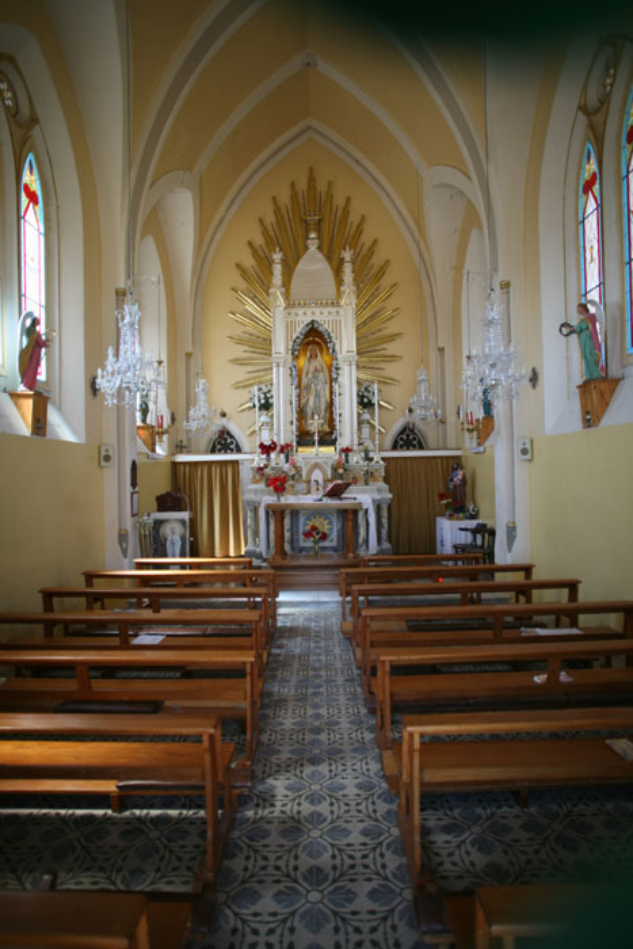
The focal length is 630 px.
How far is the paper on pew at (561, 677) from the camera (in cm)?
411.7
